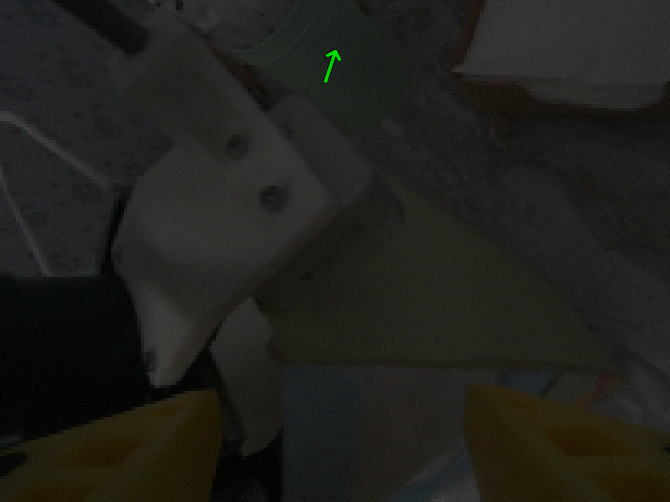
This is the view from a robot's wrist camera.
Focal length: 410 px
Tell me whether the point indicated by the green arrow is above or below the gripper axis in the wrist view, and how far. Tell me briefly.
About 3.1 in up.

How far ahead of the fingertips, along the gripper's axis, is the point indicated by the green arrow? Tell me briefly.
12.9 in or so.

